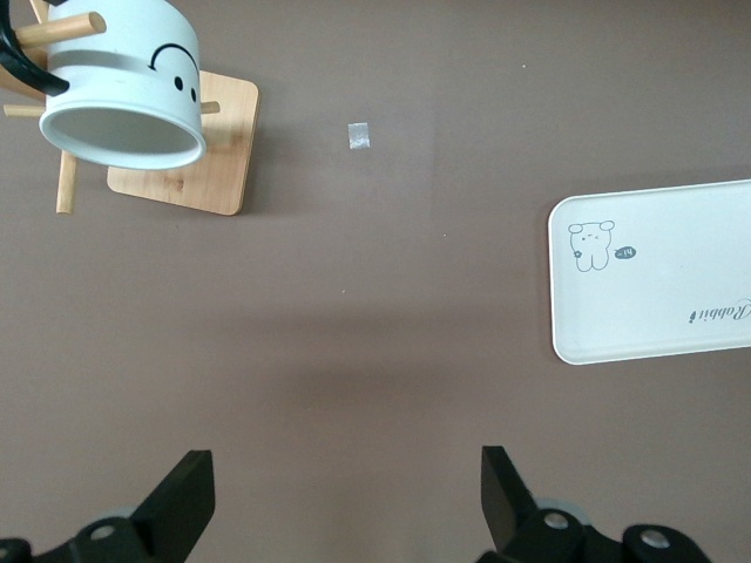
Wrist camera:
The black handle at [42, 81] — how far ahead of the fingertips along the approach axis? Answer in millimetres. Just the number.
93
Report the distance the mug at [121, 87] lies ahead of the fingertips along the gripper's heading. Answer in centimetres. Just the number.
10.8
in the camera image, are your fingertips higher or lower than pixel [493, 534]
higher
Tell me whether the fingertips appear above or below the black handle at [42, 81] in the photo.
below
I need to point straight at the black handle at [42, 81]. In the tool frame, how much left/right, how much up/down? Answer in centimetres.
left: 17.1, then up: 16.5
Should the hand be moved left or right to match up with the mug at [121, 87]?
left
